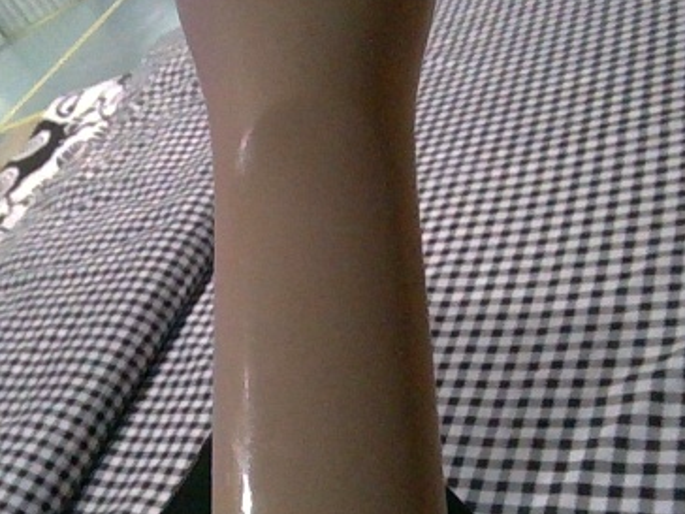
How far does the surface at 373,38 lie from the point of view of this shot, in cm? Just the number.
8.6
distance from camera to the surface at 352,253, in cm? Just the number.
7.5
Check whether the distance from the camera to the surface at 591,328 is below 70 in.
Yes.
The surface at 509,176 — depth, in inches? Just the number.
36.4
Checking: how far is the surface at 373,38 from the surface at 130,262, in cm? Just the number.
100.3
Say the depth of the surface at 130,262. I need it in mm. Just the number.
1041
